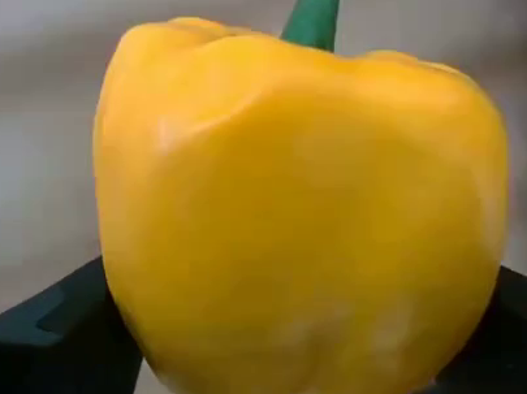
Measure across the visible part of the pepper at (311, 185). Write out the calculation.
Real size ≈ 6.6 cm
Endpoints: (98, 199), (507, 174)
Size in pixels = sqrt((507 - 98)^2 + (199 - 174)^2) = 410 px
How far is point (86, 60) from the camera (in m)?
0.148
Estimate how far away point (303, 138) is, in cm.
5.8
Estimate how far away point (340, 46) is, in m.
0.160
